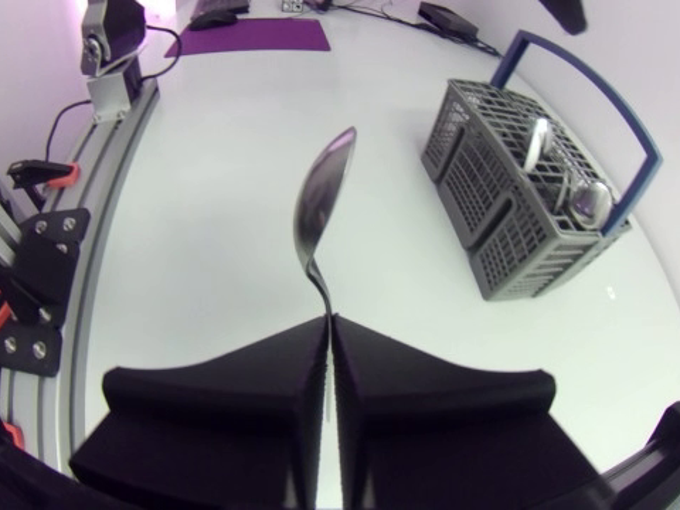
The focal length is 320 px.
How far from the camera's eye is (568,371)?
263mm

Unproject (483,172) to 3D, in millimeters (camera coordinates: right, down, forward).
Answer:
(140, -79, 284)

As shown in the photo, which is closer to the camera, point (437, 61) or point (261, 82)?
point (261, 82)

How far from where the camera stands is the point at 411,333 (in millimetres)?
268

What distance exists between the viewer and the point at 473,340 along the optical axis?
272 mm

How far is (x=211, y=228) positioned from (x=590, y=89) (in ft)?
2.726

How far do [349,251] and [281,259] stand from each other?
0.065 metres

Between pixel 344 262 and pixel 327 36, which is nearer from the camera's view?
pixel 344 262

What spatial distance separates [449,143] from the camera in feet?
1.088

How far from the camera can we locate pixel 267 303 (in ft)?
0.865

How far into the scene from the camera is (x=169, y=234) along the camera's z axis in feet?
0.929

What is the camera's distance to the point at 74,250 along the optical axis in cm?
20.8

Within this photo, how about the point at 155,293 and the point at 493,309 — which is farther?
the point at 493,309

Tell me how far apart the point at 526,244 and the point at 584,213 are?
0.058 m

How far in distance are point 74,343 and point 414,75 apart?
2.202 ft

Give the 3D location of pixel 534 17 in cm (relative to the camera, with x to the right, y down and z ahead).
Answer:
(55.3, -65.2, 58.9)

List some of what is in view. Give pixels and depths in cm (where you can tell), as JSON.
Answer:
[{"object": "spoon", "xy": [318, 213]}, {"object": "basket", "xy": [539, 184], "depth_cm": 22.2}]

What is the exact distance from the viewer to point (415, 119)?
455mm
